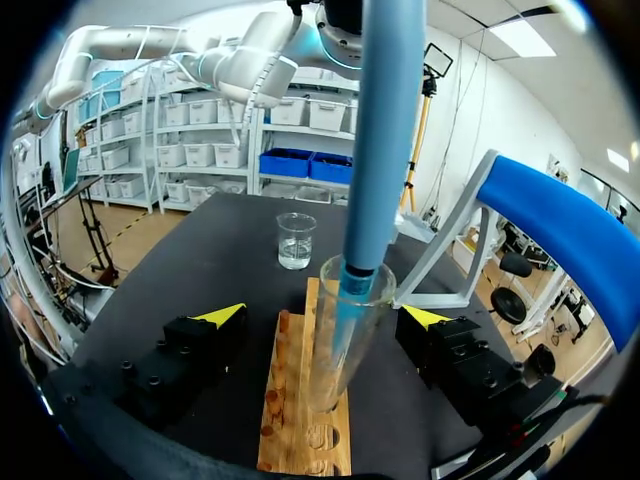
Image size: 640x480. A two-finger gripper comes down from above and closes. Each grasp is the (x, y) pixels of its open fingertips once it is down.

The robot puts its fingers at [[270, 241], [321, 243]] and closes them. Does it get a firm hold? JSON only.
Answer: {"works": true}

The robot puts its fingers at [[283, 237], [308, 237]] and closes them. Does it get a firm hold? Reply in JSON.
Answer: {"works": false, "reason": "too_narrow"}

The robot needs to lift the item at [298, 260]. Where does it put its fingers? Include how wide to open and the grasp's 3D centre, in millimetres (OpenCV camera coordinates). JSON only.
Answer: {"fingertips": [[270, 233], [319, 237]], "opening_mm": 86, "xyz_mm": [-50, 4, 359]}

